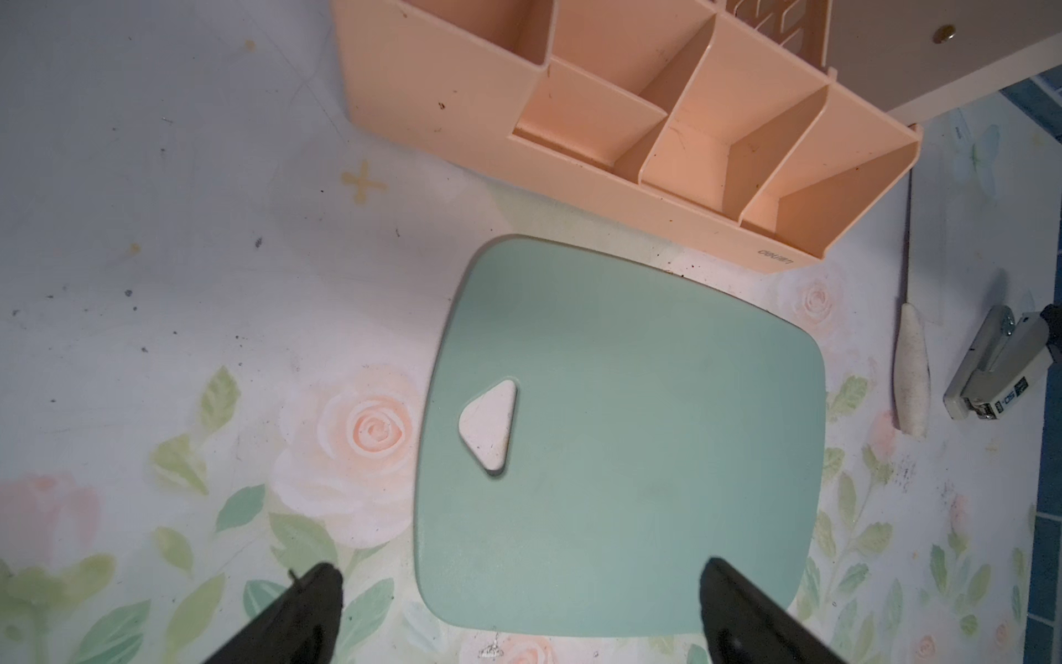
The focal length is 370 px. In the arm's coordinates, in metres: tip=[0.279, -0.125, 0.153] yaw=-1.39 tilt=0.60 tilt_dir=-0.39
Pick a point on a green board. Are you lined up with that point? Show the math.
Green board: pixel (669, 430)
Where the gripper would land if it went straight down: (445, 434)
Offset right in the picture ≈ 0.168 m
Offset up in the picture ≈ -0.009 m
Picture right, in the arm's axes = (cos(yaw), sin(yaw)) = (cos(-1.39), sin(-1.39)) = (0.180, -0.984)
Picture up, in the arm's axes = (-sin(yaw), cos(yaw)) = (0.984, 0.180)
Move = offset right * picture right + offset up * picture up = 0.168 * (0.180, -0.984) + (-0.009) * (0.984, 0.180) = (0.021, -0.167) m
Target = tip + move = (0.279, -0.125) + (0.021, -0.167) = (0.300, -0.292) m
Length of the move = sqrt(0.021^2 + (-0.167)^2) = 0.168 m
Lined up (within 0.02 m)? 0.168 >= 0.02, so no
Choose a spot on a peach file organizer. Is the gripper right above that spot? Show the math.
Peach file organizer: pixel (636, 109)
Where the gripper would land if it went straight down: (445, 434)
Offset right in the picture ≈ 0.093 m
Offset up in the picture ≈ 0.170 m
Picture right, in the arm's axes = (cos(yaw), sin(yaw)) = (cos(-1.39), sin(-1.39)) = (0.180, -0.984)
Picture up, in the arm's axes = (-sin(yaw), cos(yaw)) = (0.984, 0.180)
Move = offset right * picture right + offset up * picture up = 0.093 * (0.180, -0.984) + 0.170 * (0.984, 0.180) = (0.184, -0.061) m
Target = tip + move = (0.279, -0.125) + (0.184, -0.061) = (0.463, -0.186) m
Length of the move = sqrt(0.184^2 + (-0.061)^2) = 0.194 m
Lined up (within 0.02 m)? 0.194 >= 0.02, so no
